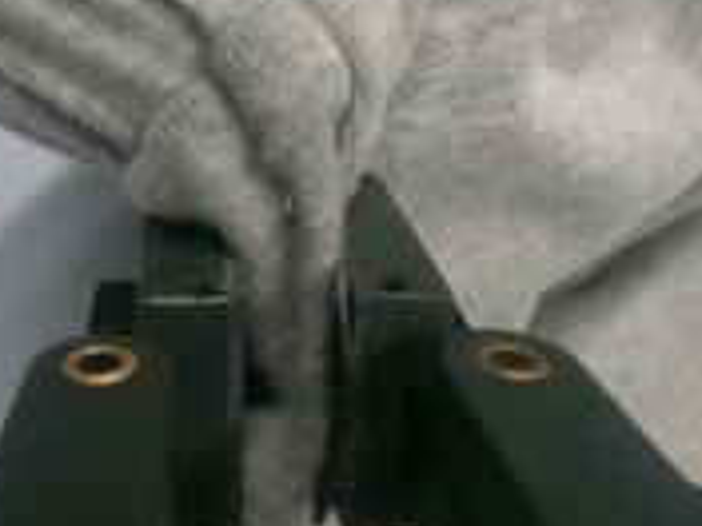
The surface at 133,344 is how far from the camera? 3.1in
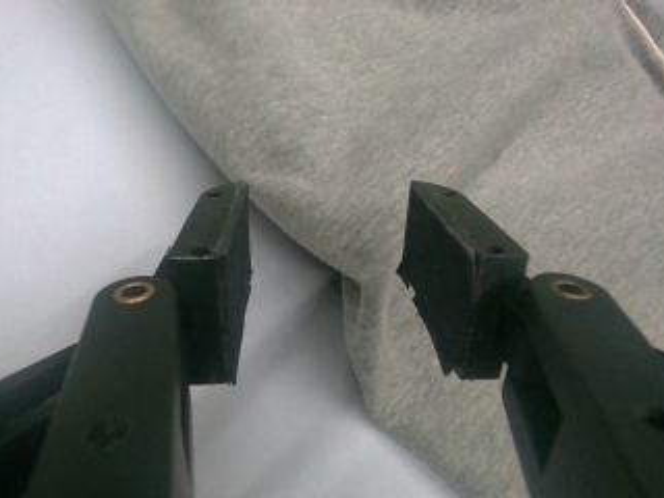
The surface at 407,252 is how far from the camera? 4.4in
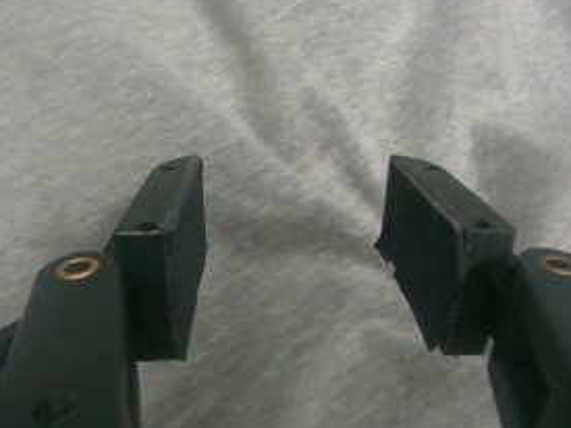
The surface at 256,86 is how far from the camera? 6.1in
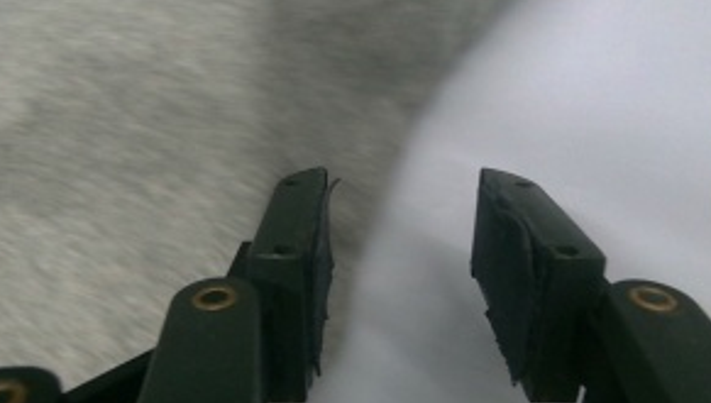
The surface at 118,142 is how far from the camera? 5.6in
